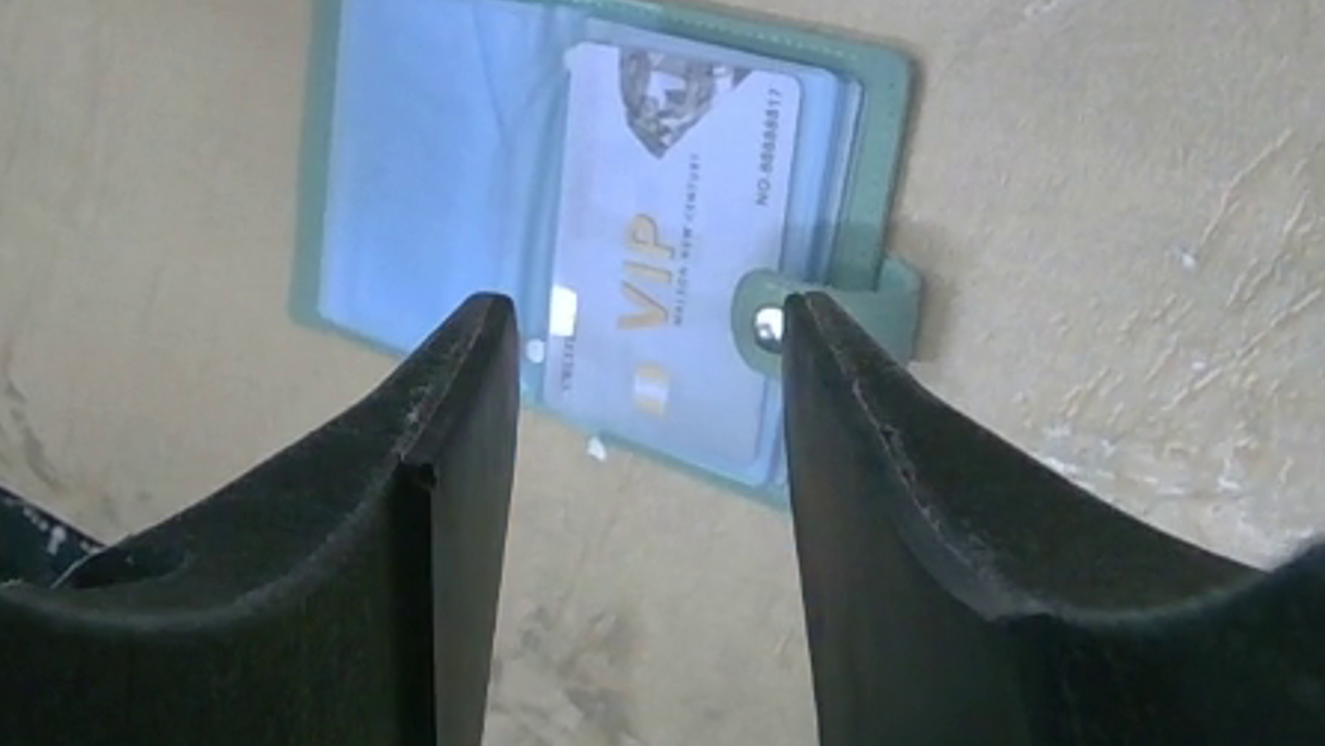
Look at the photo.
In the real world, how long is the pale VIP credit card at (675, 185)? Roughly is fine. 3 inches
